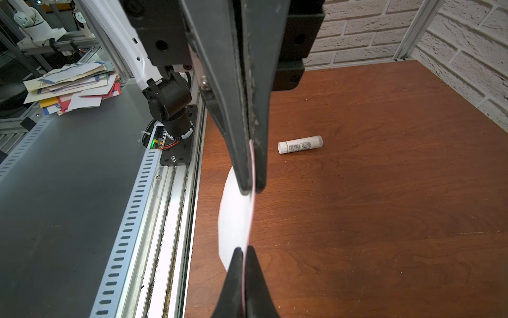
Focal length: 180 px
Operator: Determine how far the end effector tips are from the white stick near (300, 144). Answer in meters. Round it.
Robot: 0.34
